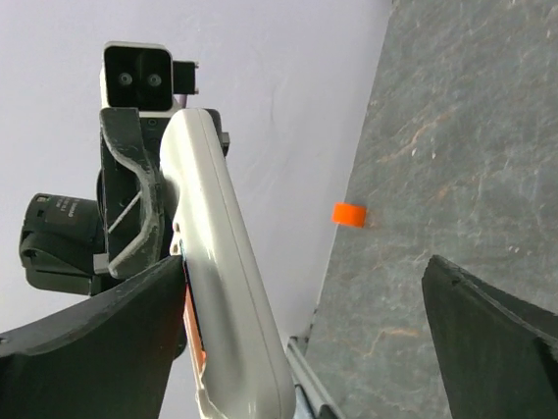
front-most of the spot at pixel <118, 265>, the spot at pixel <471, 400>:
spot at pixel <471, 400>
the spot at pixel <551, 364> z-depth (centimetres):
6.7
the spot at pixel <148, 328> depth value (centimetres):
11.5
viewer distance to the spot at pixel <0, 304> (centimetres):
70.4
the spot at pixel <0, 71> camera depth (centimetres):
66.2
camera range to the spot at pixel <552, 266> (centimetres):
32.9
